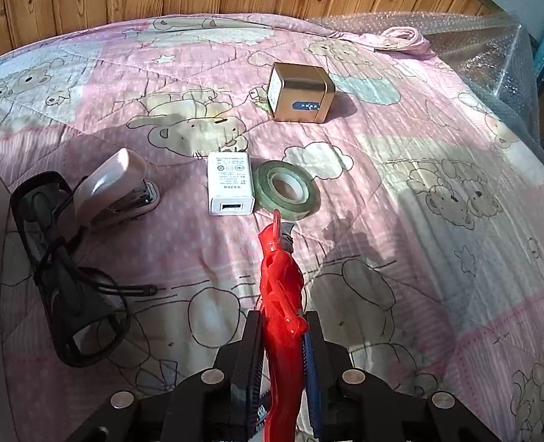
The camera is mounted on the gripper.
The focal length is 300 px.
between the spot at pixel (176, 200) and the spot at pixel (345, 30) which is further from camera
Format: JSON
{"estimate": "spot at pixel (345, 30)"}
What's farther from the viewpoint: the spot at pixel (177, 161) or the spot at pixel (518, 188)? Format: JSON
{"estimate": "spot at pixel (518, 188)"}
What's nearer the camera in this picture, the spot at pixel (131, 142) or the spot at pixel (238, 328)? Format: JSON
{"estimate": "spot at pixel (238, 328)"}
